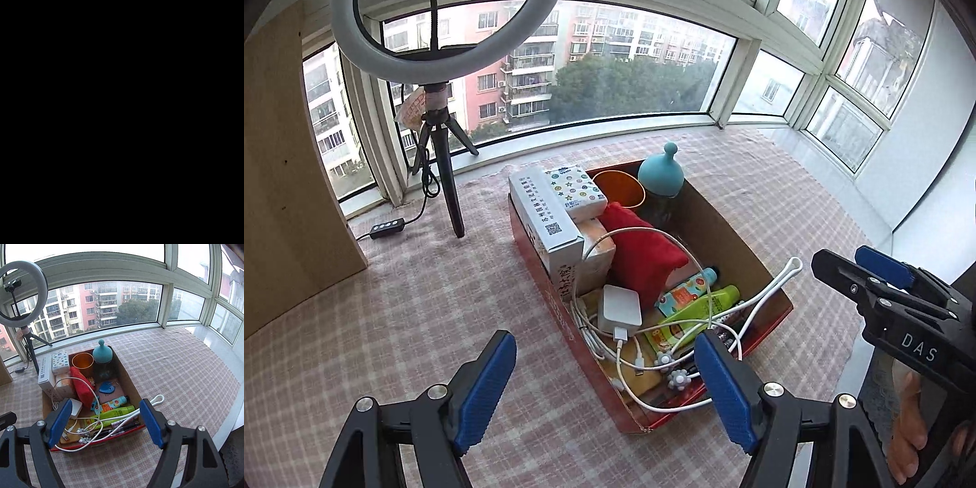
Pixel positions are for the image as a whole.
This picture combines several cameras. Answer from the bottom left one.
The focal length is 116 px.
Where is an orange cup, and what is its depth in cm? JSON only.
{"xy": [82, 362], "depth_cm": 41.1}
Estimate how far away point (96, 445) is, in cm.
26.9
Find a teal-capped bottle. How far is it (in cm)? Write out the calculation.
Position in the image: (102, 354)
Endpoints: (94, 348), (112, 358)
Size in pixels = √((112 − 94)² + (358 − 348)²) = 21 px
Actual size ≈ 6.3 cm
Depth = focal length × actual size ÷ size in pixels = 116 × 6.3 ÷ 21 = 34.8 cm
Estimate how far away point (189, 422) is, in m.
0.285
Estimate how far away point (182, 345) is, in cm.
57.6
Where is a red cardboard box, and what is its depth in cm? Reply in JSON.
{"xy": [129, 382], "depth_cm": 32.5}
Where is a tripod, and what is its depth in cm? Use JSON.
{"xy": [30, 343], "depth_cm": 39.2}
